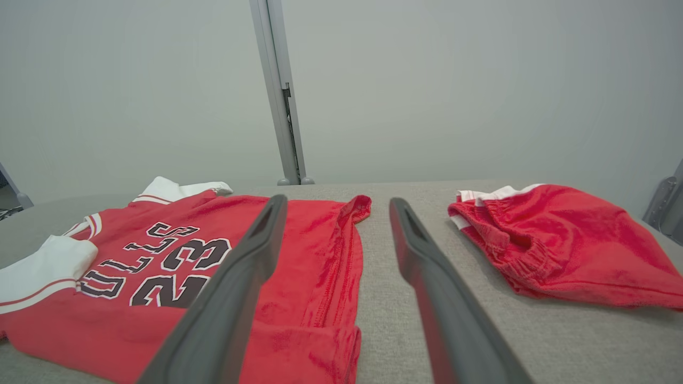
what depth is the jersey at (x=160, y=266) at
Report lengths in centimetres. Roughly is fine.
27 centimetres
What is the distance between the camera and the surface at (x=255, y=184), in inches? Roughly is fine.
30 inches
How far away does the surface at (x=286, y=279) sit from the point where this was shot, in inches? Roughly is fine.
10 inches
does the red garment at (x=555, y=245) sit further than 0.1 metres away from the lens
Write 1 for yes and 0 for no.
1
